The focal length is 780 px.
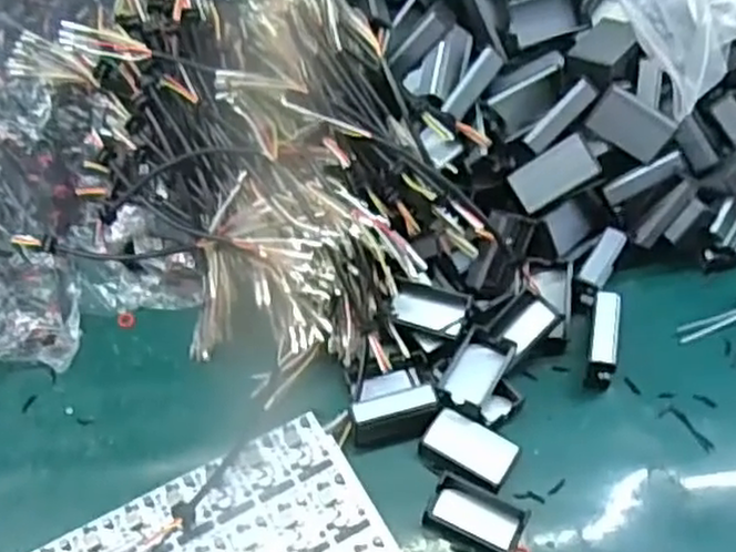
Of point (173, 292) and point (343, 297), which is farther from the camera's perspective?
point (173, 292)

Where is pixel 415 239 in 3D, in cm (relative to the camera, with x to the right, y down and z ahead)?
(2.8, -2.1, 50.0)

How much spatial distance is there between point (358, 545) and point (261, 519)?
5.4cm

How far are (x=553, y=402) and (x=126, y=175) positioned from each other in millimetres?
309

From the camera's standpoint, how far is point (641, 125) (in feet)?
1.69

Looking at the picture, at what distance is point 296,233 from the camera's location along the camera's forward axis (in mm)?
470

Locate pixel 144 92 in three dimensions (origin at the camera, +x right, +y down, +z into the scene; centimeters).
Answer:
(-13.9, -11.1, 48.5)

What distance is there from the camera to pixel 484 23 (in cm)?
52.2

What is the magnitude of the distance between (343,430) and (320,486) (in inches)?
1.87

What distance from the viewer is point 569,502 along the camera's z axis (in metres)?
0.45

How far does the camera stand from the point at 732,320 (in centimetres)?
51.5

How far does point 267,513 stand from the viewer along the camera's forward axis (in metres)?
0.41

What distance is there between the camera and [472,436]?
0.45 m

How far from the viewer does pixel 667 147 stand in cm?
52.0

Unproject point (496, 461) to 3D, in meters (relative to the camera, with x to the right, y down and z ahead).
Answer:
(0.072, 0.107, 0.446)

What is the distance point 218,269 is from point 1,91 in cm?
19.6

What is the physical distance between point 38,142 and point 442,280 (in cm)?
28.4

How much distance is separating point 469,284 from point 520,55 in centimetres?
14.8

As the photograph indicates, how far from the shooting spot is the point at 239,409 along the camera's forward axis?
1.558 ft

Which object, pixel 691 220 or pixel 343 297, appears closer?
pixel 343 297
